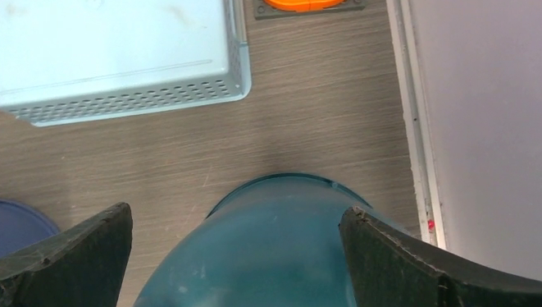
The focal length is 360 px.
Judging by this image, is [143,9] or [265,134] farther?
[265,134]

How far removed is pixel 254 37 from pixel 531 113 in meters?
0.287

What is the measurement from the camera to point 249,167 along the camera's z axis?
42.4 centimetres

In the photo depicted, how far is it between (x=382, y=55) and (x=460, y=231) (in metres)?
0.216

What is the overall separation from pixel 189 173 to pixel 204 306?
287 millimetres

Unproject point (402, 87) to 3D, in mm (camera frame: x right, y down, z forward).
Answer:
(151, -76, 427)

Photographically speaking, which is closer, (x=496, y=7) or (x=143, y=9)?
(x=496, y=7)

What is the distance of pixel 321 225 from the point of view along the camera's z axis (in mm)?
171

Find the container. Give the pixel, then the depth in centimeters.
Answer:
(268, 281), 15.3 centimeters

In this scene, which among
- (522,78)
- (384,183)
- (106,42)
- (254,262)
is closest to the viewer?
(254,262)

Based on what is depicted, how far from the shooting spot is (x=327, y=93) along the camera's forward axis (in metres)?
0.428

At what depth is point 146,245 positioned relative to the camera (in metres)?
0.421

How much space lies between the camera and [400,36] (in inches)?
17.10

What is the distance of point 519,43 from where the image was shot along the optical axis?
287 millimetres

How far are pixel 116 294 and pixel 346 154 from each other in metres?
0.334

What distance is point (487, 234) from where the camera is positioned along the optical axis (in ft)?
1.155

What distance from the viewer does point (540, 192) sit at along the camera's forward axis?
0.282m

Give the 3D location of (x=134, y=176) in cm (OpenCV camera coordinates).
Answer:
(-17.0, 2.9, 42.8)
